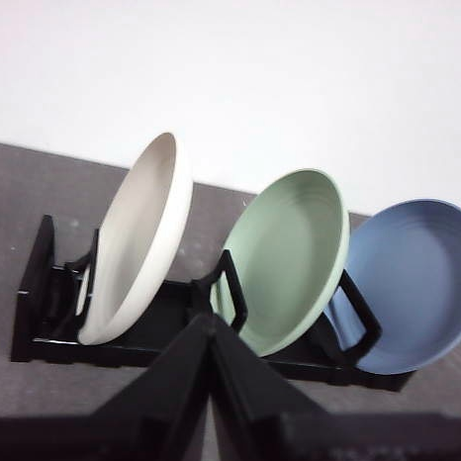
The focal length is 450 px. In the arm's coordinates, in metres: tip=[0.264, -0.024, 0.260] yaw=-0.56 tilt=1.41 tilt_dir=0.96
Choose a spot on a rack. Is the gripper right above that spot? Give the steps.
Rack: at (42, 316)
Going straight down, the gripper lands: below the image
Gap right in the image ≈ -0.094 m
Gap up in the image ≈ 0.235 m
Image right, in the arm's axes = (cos(yaw), sin(yaw)) = (cos(-0.56), sin(-0.56)) = (0.847, -0.531)
Image up, in the arm's axes = (-sin(yaw), cos(yaw)) = (0.531, 0.847)
Move = gap right × image right + gap up × image up = -0.094 × (0.847, -0.531) + 0.235 × (0.531, 0.847) = (0.045, 0.249) m
Target = tip + move = (0.264, -0.024) + (0.045, 0.249) = (0.309, 0.225) m
Length of the move = √(0.045² + 0.249²) = 0.253 m
Lined up (within 0.02 m)? 0.253 ≥ 0.02, so no
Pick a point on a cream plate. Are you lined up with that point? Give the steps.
Cream plate: at (136, 242)
Going straight down, the gripper lands: below the image
Gap right in the image ≈ -0.028 m
Gap up in the image ≈ 0.272 m
Image right, in the arm's axes = (cos(yaw), sin(yaw)) = (cos(-0.56), sin(-0.56)) = (0.847, -0.531)
Image up, in the arm's axes = (-sin(yaw), cos(yaw)) = (0.531, 0.847)
Move = gap right × image right + gap up × image up = -0.028 × (0.847, -0.531) + 0.272 × (0.531, 0.847) = (0.121, 0.245) m
Target = tip + move = (0.264, -0.024) + (0.121, 0.245) = (0.385, 0.221) m
Length of the move = √(0.121² + 0.245²) = 0.273 m
Lined up (within 0.02 m)? 0.273 ≥ 0.02, so no
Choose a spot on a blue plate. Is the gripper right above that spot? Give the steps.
Blue plate: at (418, 282)
Going straight down, the gripper lands: below the image
Gap right in the image ≈ 0.277 m
Gap up in the image ≈ 0.307 m
Image right, in the arm's axes = (cos(yaw), sin(yaw)) = (cos(-0.56), sin(-0.56)) = (0.847, -0.531)
Image up, in the arm's axes = (-sin(yaw), cos(yaw)) = (0.531, 0.847)
Move = gap right × image right + gap up × image up = 0.277 × (0.847, -0.531) + 0.307 × (0.531, 0.847) = (0.398, 0.113) m
Target = tip + move = (0.264, -0.024) + (0.398, 0.113) = (0.662, 0.089) m
Length of the move = √(0.398² + 0.113²) = 0.414 m
Lined up (within 0.02 m)? 0.414 ≥ 0.02, so no
